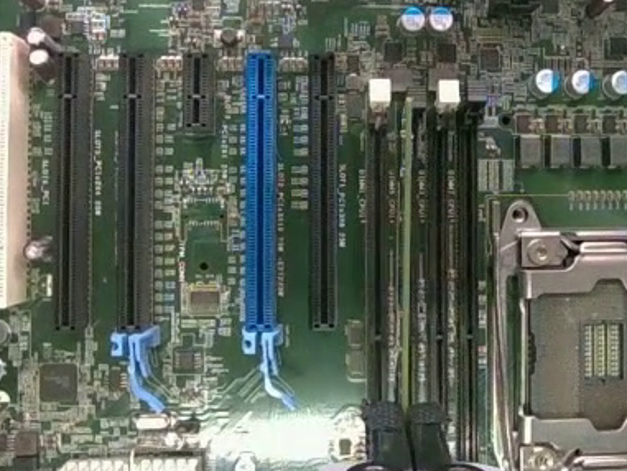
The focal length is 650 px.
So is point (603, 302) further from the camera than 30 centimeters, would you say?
Nope.
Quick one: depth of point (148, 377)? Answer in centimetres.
Approximately 22.5 centimeters.
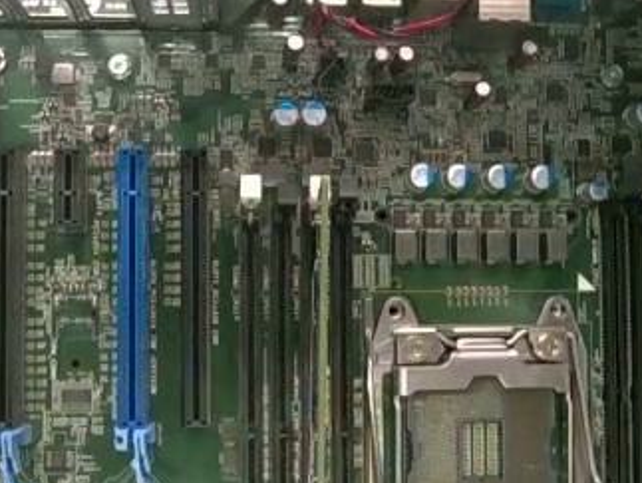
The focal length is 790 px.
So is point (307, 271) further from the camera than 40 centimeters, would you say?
Nope.
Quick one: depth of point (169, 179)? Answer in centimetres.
Approximately 26.2 centimeters.
